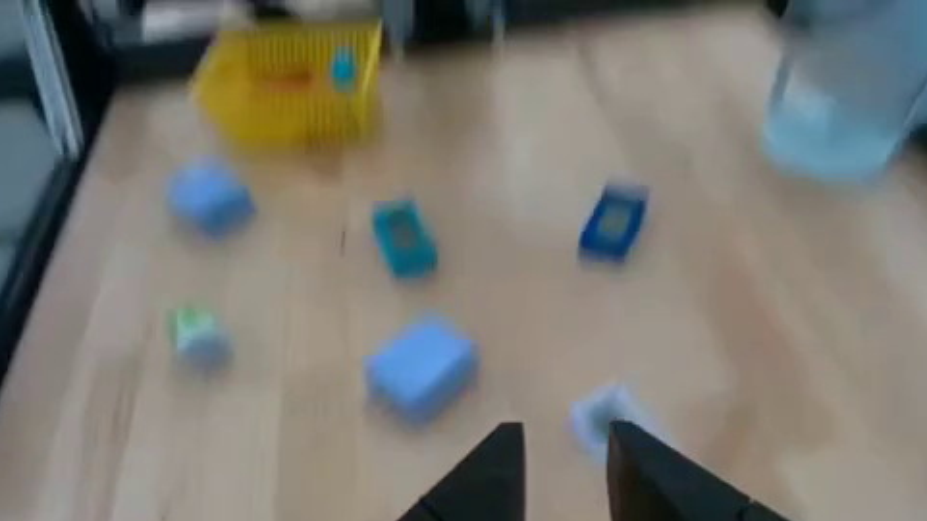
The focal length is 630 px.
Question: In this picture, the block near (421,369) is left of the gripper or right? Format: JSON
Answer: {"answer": "left"}

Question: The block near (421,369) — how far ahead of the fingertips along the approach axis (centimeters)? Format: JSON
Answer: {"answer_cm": 24.4}

